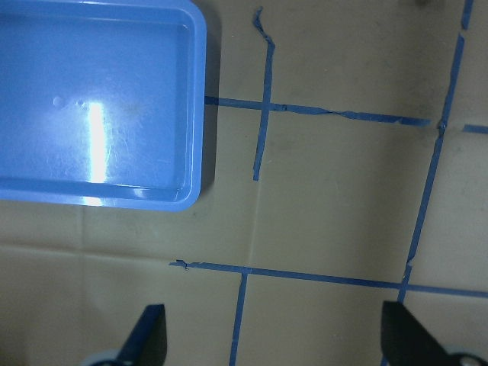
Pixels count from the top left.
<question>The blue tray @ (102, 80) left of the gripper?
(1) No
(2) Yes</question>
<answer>(2) Yes</answer>
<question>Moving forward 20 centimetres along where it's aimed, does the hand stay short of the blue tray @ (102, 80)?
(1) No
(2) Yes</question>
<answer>(2) Yes</answer>
